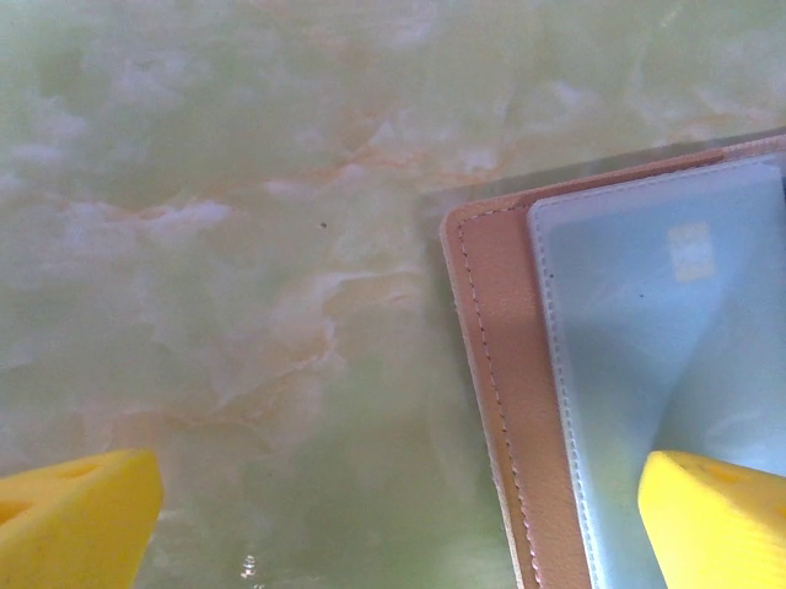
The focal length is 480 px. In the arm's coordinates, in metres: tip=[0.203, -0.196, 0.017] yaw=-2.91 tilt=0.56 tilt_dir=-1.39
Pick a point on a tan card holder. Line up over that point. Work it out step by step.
Tan card holder: pixel (486, 242)
Spot straight below the gripper: (397, 437)
Gap right in the image ≈ 0.018 m
Gap up in the image ≈ 0.040 m
Image right, in the arm's axes = (cos(yaw), sin(yaw)) = (cos(-2.91), sin(-2.91)) = (-0.973, -0.230)
Image up, in the arm's axes = (-sin(yaw), cos(yaw)) = (0.230, -0.973)
Move = gap right × image right + gap up × image up = 0.018 × (-0.973, -0.230) + 0.040 × (0.230, -0.973) = (-0.008, -0.043) m
Goal = tip + move = (0.203, -0.196) + (-0.008, -0.043) = (0.195, -0.239) m
Distance to move = √((-0.008)² + (-0.043)²) = 0.044 m
Lined up already (within 0.02 m)? 0.044 ≥ 0.02, so no
